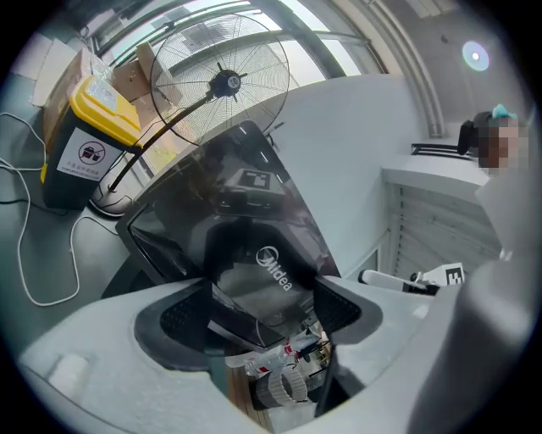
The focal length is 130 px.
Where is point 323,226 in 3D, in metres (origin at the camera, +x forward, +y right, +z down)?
(1.291, 0.573, 0.131)

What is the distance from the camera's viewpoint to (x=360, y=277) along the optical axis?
0.523ft

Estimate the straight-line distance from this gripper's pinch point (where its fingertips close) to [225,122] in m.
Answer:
1.034

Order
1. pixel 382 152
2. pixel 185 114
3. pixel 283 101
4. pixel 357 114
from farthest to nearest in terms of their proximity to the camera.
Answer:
pixel 382 152
pixel 357 114
pixel 283 101
pixel 185 114

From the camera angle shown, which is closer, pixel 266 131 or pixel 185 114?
pixel 185 114

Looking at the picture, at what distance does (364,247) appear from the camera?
65.15 inches

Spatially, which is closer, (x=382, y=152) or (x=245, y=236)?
(x=245, y=236)

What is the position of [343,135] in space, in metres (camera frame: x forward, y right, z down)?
(1.042, 0.736, -0.784)

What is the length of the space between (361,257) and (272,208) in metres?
2.284

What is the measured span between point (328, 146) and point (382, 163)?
958 millimetres

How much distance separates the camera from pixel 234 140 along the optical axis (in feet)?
0.235

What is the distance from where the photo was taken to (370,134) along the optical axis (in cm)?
111.3

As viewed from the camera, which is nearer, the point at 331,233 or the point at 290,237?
the point at 290,237

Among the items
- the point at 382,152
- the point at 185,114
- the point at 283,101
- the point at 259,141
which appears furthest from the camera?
the point at 382,152

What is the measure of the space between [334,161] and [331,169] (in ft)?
0.305

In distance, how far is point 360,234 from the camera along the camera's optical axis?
1.518 metres

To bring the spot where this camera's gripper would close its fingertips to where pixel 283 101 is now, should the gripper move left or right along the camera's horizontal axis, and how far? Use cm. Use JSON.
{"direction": "right", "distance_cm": 10.8}

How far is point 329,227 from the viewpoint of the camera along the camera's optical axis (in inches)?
51.81

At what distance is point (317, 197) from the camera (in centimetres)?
116.9

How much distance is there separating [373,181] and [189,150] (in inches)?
76.67

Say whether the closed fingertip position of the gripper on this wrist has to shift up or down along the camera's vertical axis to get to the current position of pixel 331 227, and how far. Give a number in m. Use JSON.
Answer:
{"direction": "down", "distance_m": 0.092}

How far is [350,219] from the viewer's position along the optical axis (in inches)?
54.03

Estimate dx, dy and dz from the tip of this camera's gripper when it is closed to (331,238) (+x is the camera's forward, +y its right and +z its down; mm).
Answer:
(1269, 715, 227)

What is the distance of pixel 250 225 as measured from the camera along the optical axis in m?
0.079

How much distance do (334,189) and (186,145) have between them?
1.361 m

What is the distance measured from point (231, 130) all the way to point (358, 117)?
1702 mm

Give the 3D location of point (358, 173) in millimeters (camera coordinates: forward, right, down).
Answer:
(1215, 995, -457)
